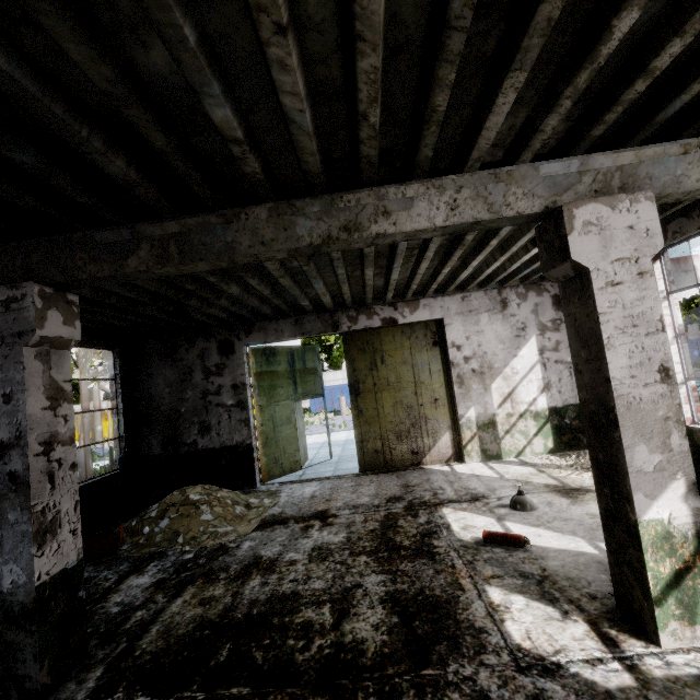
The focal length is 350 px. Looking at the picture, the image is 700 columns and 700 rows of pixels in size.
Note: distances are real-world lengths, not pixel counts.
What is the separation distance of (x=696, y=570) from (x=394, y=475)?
21.0 ft

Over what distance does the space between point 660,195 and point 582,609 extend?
414 centimetres

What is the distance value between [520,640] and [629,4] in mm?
4813

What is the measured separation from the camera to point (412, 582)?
169 inches

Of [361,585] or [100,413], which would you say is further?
[100,413]

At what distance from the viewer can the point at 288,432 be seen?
10.6 m

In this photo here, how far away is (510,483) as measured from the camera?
726cm

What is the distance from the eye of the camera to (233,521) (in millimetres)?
7004

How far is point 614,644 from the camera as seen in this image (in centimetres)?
304

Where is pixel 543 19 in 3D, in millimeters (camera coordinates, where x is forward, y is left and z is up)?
(2047, -1129, 1935)

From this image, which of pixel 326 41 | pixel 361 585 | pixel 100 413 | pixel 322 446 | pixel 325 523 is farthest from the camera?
pixel 100 413

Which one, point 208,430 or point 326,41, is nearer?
point 326,41

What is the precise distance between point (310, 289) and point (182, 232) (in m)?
4.43

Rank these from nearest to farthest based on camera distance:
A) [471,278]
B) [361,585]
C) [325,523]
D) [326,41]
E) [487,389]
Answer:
1. [326,41]
2. [361,585]
3. [325,523]
4. [471,278]
5. [487,389]

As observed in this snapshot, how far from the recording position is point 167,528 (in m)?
6.65

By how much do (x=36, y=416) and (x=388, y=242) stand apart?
3.97m

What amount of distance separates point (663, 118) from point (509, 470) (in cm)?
703

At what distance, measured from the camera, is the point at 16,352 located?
3441mm

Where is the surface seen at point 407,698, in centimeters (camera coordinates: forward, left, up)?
(279, -46, -277)

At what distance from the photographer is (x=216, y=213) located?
11.1 feet

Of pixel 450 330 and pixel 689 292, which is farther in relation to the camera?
pixel 689 292

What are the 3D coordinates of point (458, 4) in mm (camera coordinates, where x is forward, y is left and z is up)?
(1905, -592, 1878)

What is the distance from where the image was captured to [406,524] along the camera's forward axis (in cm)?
597
